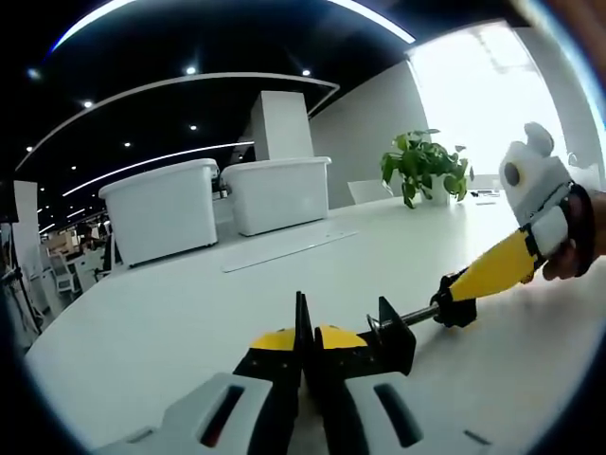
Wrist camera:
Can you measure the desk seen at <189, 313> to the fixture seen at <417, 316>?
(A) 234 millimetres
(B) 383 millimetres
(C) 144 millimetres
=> A
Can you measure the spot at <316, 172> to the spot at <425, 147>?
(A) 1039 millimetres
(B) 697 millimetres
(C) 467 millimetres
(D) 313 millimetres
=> C
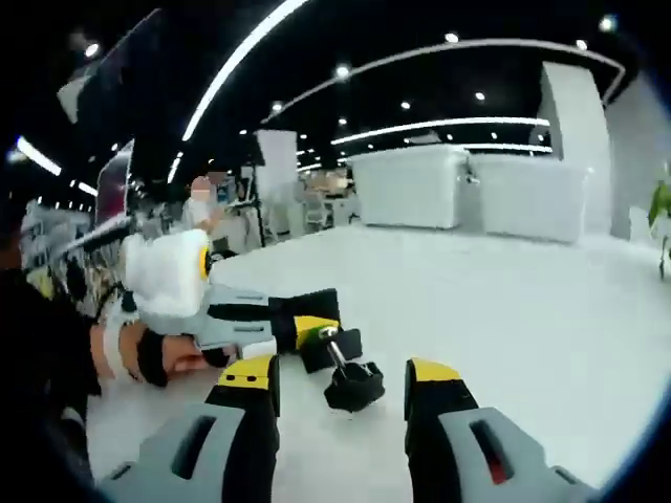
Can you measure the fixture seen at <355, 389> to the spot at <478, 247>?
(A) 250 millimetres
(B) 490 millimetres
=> B
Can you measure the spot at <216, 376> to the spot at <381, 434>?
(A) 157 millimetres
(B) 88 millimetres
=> A
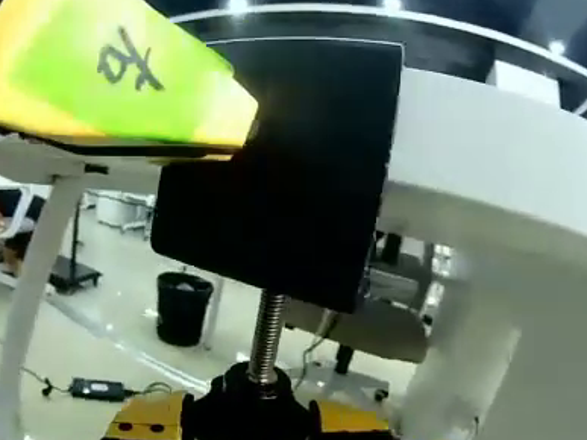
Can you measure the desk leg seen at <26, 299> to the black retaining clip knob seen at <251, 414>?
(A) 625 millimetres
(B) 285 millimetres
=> A
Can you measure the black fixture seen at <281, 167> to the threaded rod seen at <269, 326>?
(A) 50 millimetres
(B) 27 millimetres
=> A
